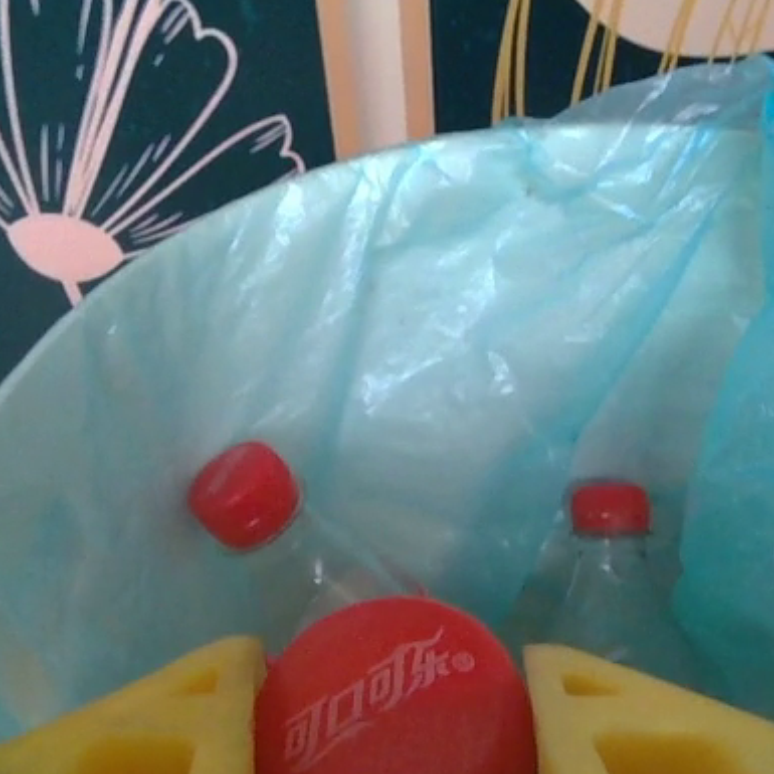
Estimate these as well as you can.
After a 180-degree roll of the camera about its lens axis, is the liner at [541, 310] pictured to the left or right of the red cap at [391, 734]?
left
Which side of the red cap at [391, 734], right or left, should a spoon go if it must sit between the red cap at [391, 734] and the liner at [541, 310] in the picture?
right
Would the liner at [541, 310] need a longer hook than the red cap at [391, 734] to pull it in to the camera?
yes
